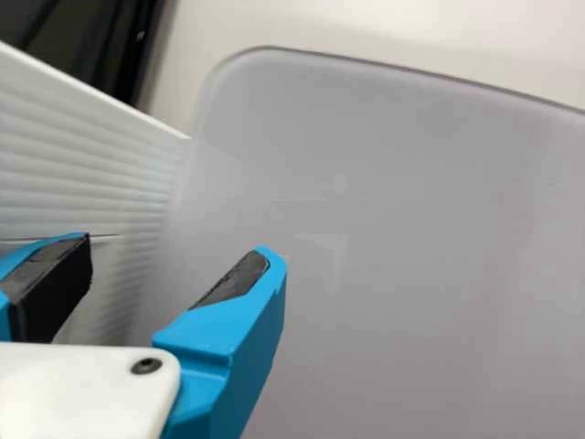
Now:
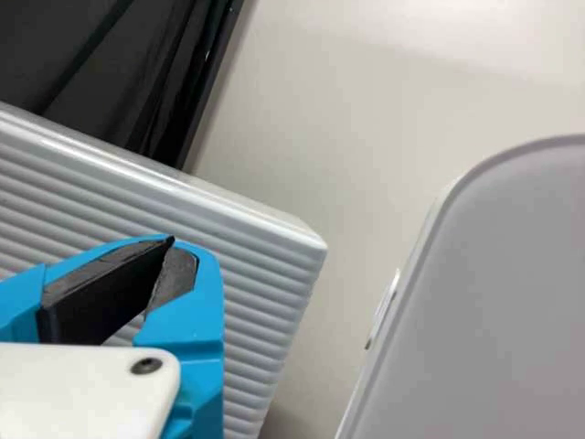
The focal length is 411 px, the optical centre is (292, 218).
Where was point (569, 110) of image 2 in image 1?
[441, 61]
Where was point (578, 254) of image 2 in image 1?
[269, 104]
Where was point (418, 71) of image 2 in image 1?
[321, 37]
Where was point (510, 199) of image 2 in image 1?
[239, 81]
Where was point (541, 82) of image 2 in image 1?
[419, 40]
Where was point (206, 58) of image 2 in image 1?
[140, 36]
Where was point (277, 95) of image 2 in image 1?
[205, 65]
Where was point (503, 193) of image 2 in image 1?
[236, 78]
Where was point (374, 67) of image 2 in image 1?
[285, 35]
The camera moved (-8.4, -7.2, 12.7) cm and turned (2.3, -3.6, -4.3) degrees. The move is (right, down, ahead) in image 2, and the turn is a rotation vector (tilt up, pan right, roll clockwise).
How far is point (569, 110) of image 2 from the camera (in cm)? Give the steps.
Same point in image 1: (441, 61)
Lens distortion: small
With the camera's turn undone = (441, 61) rotated by (-2.3, 3.6, 4.3) degrees = (480, 88)
Shift in x = 480 - 569 = -89 px
Pixels from centre = 480 - 292 = 188 px
Depth = (focal length * move right - pixels from centre * move ahead) / shift = (411 * (-8.4) - 188 * 12.7) / (-89) = (-3452.4 - 2387.6) / (-89) = -5840 / (-89) = 65.6 cm
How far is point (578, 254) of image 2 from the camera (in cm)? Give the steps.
Same point in image 1: (269, 104)
Lens distortion: small
With the camera's turn undone = (269, 104) rotated by (-2.3, 3.6, 4.3) degrees = (303, 121)
Shift in x = 303 - 578 = -275 px
Pixels from centre = 303 - 292 = 11 px
Depth = (focal length * move right - pixels from centre * move ahead) / shift = (411 * (-8.4) - 11 * 12.7) / (-275) = (-3452.4 - 139.7) / (-275) = -3592.1 / (-275) = 13.1 cm
